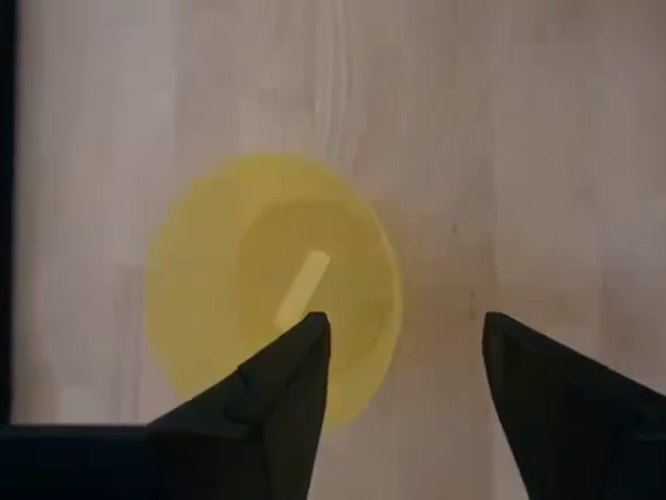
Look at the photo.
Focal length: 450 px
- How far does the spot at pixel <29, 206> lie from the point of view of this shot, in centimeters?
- about 30.7 centimeters
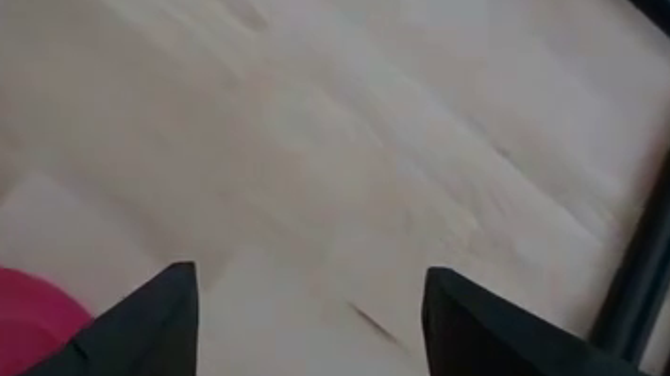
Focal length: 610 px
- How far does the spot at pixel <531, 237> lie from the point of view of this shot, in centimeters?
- about 38.2 centimeters
